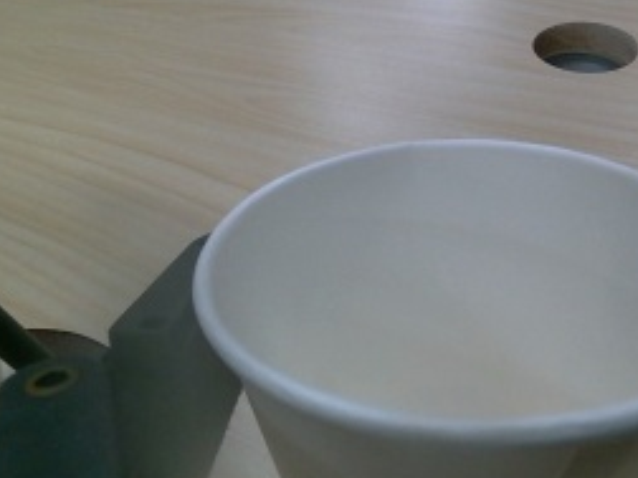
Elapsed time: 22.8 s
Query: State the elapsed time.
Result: The elapsed time is 22.8 s.
Query: Is pixel x=403, y=178 farther from the camera than pixel x=300, y=26, or is it the other way around?
Result: pixel x=300, y=26
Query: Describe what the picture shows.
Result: A white cup, apparently empty, stands beside a dark gripper finger over a light wood-grain tabletop with a round hole in it.
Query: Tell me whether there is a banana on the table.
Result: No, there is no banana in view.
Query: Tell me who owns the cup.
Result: Can't tell from the photo.
